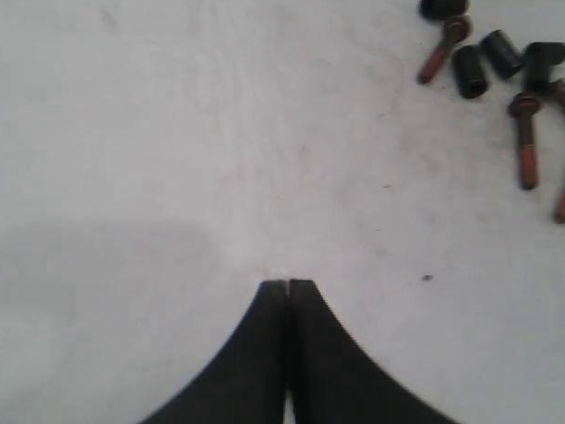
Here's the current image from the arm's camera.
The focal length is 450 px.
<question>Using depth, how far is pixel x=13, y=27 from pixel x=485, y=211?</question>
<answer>About 26.2 centimetres.</answer>
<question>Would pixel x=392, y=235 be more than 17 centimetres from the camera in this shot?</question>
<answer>Yes.</answer>
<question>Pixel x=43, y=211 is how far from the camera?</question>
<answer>About 17.7 centimetres.</answer>
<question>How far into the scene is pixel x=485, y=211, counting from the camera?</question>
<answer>About 26.5 centimetres.</answer>
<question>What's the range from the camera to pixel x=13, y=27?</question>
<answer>About 20.8 centimetres.</answer>
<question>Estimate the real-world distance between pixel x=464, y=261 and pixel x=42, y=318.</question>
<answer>About 19.6 centimetres.</answer>
